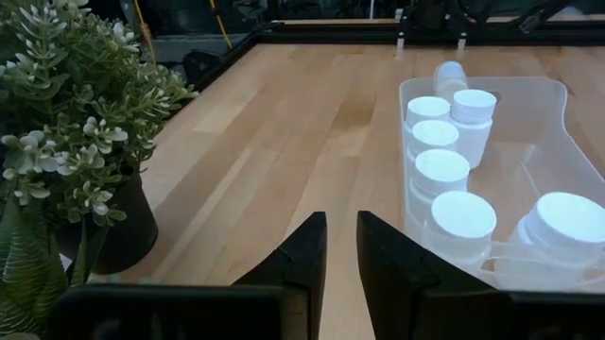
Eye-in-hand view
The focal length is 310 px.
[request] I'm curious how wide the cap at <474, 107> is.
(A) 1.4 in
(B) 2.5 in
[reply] (A) 1.4 in
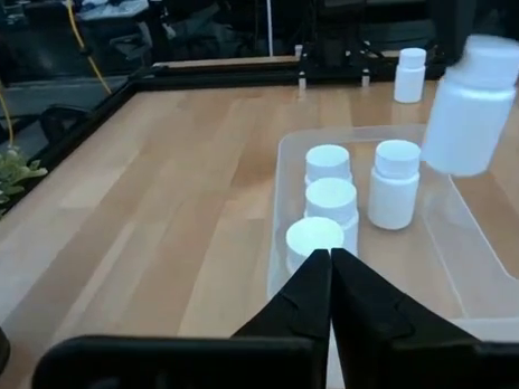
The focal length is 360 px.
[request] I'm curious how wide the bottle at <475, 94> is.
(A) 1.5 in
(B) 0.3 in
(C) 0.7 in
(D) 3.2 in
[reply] (A) 1.5 in
